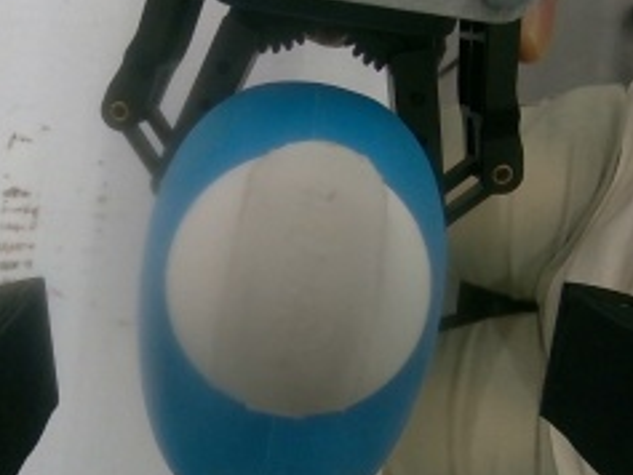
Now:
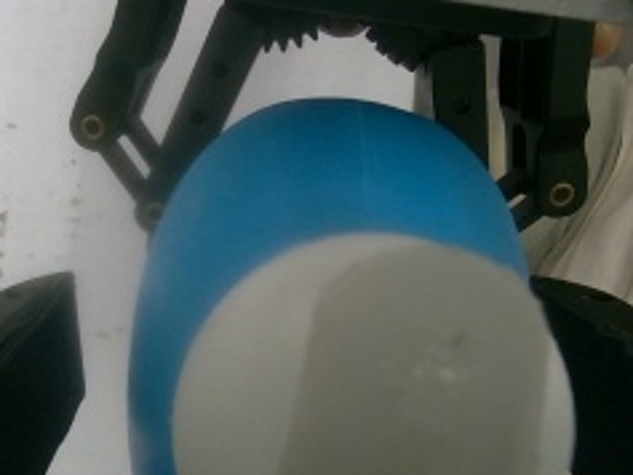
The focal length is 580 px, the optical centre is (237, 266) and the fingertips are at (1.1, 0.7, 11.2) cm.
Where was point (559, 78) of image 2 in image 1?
[494, 74]
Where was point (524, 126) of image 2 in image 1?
[473, 118]
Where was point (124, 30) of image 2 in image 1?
[147, 32]
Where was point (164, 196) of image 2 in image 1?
[170, 158]
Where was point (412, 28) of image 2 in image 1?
[366, 30]
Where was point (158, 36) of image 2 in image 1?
[175, 40]
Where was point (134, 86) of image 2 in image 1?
[154, 80]
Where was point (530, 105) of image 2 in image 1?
[475, 99]
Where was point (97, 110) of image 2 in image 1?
[123, 98]
